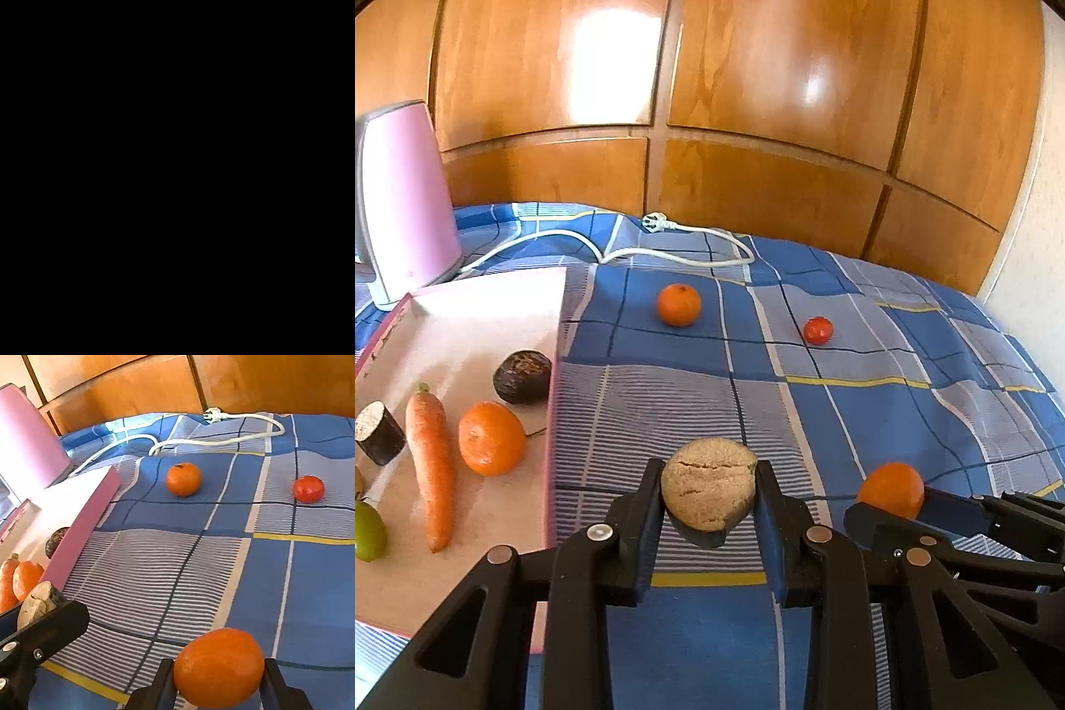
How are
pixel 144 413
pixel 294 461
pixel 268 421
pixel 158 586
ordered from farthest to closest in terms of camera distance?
pixel 144 413 > pixel 268 421 > pixel 294 461 > pixel 158 586

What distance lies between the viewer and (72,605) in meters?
0.125

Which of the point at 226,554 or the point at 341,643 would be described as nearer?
the point at 341,643

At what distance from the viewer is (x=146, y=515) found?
288 millimetres

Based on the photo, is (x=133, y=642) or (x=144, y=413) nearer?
(x=133, y=642)

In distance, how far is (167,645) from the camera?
16.2 centimetres

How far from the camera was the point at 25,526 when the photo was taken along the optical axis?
1.280 feet

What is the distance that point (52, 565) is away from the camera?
0.224 m

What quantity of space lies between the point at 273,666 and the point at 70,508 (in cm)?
34.2

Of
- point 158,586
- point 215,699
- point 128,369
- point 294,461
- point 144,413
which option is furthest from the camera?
point 144,413

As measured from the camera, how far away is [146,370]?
1.510ft

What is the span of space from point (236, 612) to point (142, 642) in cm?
6.7

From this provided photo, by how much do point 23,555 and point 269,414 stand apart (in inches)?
16.81

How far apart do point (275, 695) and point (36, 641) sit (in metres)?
0.102

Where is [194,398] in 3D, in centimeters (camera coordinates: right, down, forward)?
(2.2, -26.0, 47.5)

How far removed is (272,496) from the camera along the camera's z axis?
0.254 meters

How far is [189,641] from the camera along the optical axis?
0.160 m

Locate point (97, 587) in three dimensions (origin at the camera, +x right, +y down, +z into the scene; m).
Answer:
(-0.070, 0.045, 0.225)

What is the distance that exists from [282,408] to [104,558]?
1.289 feet

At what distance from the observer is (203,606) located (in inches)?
7.00

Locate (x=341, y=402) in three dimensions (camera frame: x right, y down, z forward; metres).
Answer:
(0.265, -0.246, 0.371)

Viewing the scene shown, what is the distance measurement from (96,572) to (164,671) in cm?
16.0

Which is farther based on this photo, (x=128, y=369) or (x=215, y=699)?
(x=128, y=369)
